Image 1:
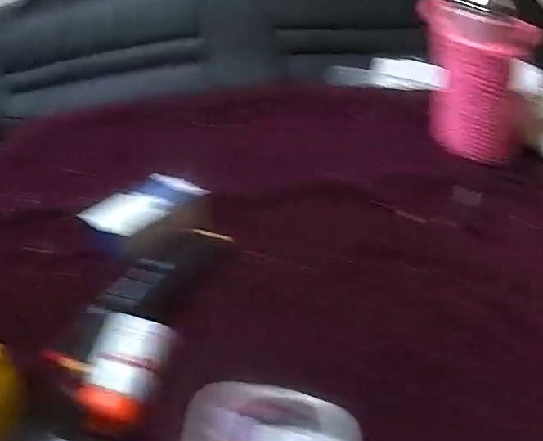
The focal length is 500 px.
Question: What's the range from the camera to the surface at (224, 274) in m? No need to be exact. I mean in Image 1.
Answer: ~0.36 metres

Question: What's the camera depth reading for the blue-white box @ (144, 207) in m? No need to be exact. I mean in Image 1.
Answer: ~0.37 metres

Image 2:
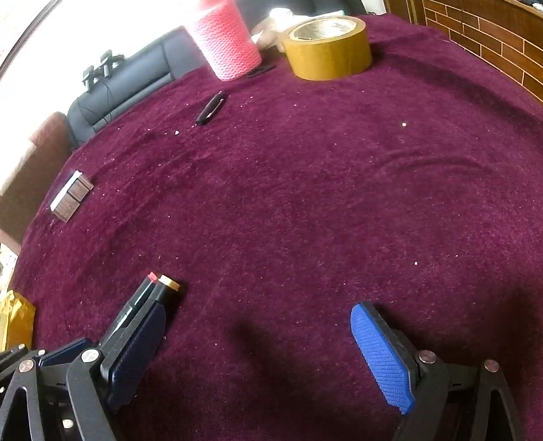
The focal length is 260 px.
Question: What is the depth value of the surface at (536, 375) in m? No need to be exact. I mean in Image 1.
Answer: ~0.28 metres

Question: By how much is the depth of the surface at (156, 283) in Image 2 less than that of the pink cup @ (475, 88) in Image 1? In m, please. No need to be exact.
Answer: 0.29 metres

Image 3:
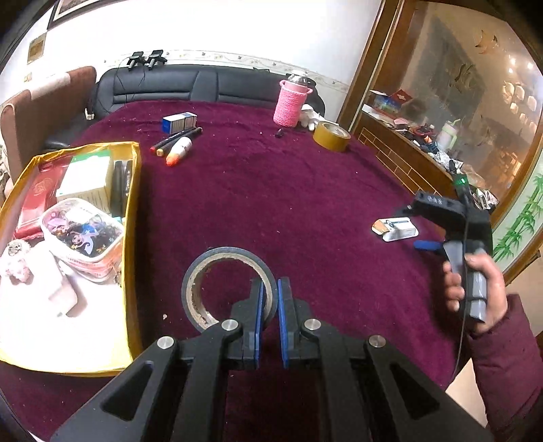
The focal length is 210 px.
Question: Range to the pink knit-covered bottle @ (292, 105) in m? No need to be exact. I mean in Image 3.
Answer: ~0.55 metres

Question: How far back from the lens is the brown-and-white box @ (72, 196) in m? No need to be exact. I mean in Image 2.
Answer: ~0.31 metres

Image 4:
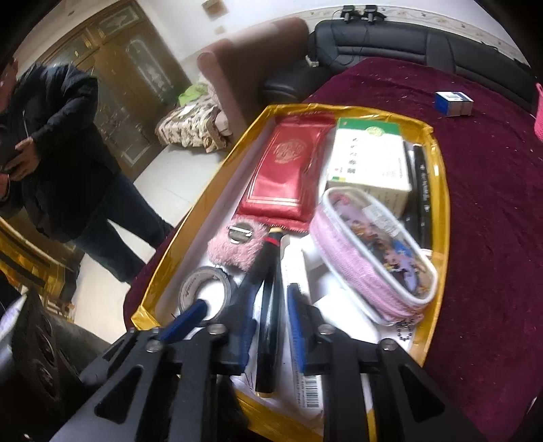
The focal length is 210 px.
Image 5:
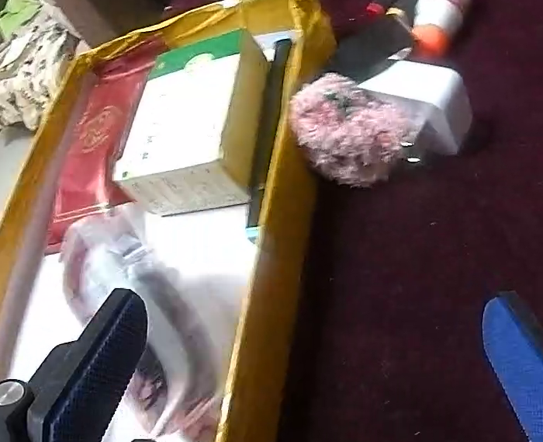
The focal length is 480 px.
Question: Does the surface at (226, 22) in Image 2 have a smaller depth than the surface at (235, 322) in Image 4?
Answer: no

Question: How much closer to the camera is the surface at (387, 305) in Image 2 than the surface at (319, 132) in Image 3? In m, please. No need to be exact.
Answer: 0.44 metres

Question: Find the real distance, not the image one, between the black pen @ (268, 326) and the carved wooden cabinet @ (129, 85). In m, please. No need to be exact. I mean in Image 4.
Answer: ~3.19 metres

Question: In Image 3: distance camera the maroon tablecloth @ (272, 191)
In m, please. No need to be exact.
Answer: ~0.33 metres

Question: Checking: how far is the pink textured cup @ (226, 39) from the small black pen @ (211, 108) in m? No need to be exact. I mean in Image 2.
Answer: ~0.12 metres

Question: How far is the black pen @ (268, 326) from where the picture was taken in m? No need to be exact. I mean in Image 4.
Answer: ~0.13 metres

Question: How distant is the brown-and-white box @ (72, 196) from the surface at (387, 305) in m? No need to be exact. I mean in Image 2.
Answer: ~0.42 metres

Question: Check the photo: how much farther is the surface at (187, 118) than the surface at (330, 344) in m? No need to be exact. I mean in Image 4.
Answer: ~1.58 metres

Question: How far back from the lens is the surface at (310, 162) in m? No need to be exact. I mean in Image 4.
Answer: ~0.21 metres

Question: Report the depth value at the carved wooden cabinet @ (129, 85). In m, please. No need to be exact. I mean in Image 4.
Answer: ~1.75 metres

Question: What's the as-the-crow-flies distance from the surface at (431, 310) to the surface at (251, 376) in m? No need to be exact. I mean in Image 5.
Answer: ~0.08 metres

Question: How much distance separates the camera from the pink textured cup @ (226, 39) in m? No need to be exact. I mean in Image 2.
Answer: ~0.29 metres

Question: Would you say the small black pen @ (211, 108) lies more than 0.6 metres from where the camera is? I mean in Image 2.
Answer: no

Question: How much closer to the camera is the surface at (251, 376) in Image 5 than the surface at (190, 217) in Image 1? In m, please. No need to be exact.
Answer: 0.20 metres

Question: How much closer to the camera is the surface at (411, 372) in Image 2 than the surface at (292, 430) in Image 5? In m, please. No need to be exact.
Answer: 0.14 metres

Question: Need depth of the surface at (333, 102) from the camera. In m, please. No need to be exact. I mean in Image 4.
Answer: ~0.31 metres

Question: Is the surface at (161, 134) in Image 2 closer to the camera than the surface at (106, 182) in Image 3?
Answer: no

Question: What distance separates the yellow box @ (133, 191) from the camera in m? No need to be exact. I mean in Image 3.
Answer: ~0.20 metres

